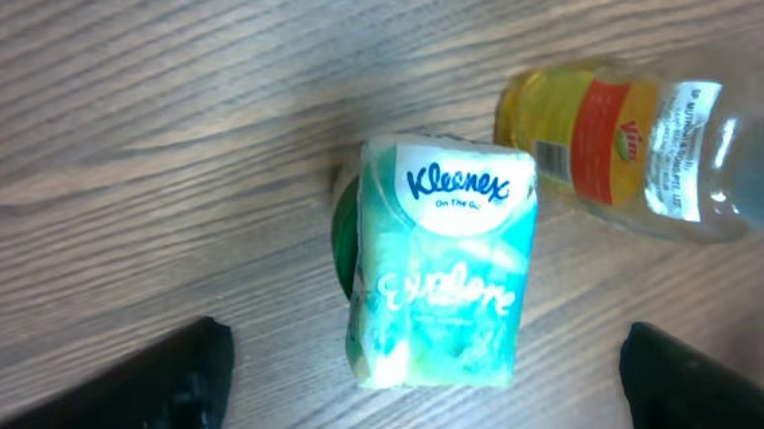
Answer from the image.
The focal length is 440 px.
Suppose I rotate this shot 90° counterclockwise to make it portrait. Will the yellowish bottle at (657, 139) sit lower or higher in the frame than the teal package?
(A) higher
(B) lower
A
For the shortest reach from an image edge to the yellowish bottle at (657, 139), should the arm enter from the right or left edge?
(A) left
(B) right
B
